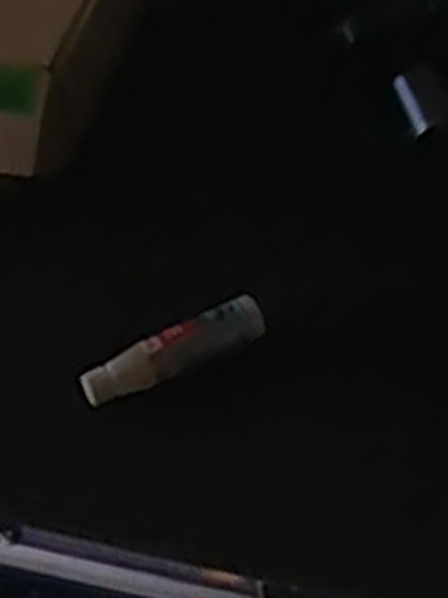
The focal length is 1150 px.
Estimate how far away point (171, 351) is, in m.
0.621
